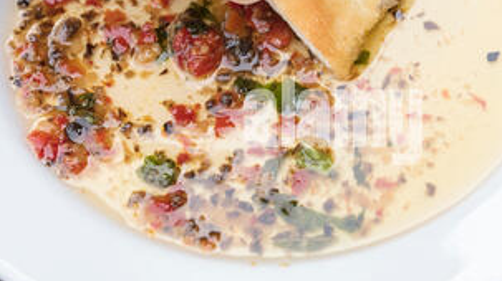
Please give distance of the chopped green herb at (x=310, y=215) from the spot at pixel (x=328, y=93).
0.033 meters
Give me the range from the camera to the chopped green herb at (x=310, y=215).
0.347 meters
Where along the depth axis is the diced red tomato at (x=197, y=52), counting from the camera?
0.366 meters
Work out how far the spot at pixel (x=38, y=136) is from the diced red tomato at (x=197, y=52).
0.043 meters
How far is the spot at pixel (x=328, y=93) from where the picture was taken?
0.363 meters
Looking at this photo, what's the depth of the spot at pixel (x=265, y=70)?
0.368 meters
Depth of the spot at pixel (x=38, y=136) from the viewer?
0.358 meters
